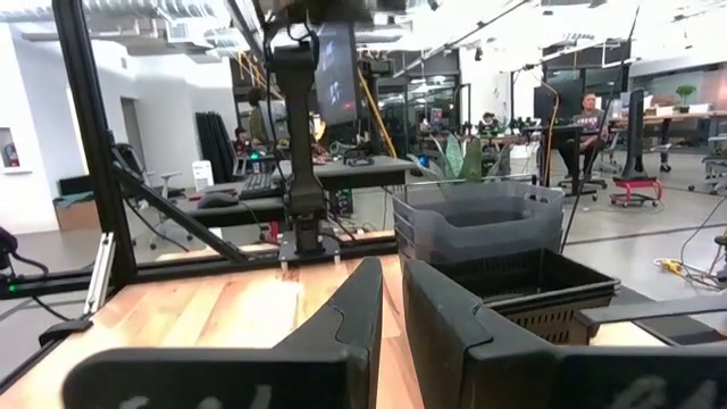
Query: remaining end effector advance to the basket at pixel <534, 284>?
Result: 0.286 m
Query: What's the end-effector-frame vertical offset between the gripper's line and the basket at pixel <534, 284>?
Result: down: 0.188 m
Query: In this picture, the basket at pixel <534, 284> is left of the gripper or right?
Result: right
